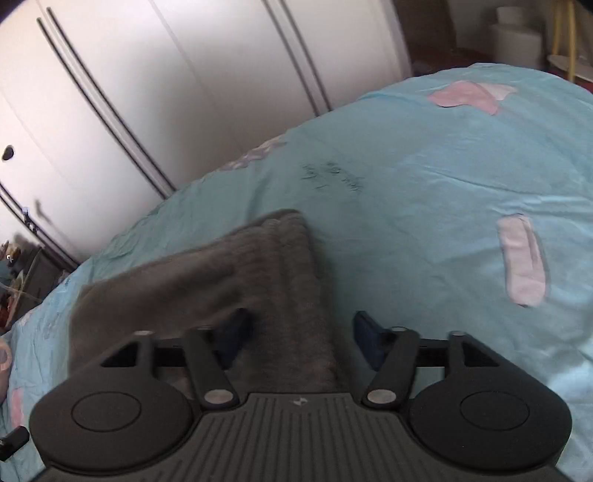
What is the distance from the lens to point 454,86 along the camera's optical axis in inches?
12.21

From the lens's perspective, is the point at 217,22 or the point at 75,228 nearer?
the point at 217,22

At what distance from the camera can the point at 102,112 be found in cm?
84.5

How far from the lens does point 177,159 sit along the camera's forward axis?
3.678ft

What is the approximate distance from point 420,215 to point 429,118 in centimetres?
16.4

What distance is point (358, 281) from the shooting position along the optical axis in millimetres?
207

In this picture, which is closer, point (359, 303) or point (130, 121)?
point (359, 303)

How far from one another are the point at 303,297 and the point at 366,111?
0.338 m

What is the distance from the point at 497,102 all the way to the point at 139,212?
1.454 metres

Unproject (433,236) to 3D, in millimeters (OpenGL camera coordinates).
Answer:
(105, 11, -200)

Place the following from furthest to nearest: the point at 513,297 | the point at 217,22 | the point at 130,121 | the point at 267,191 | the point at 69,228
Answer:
the point at 69,228
the point at 130,121
the point at 217,22
the point at 267,191
the point at 513,297

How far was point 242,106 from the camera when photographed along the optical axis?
1040 mm

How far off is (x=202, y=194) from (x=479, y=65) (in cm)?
55.3

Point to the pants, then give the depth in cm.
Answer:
(230,271), 20.2 cm

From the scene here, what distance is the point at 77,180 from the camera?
0.997 meters

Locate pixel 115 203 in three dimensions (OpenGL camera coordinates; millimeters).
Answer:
(-922, 237, -1158)

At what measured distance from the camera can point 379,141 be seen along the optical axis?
0.299 m

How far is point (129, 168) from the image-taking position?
3.508 ft

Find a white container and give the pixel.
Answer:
(519, 37)
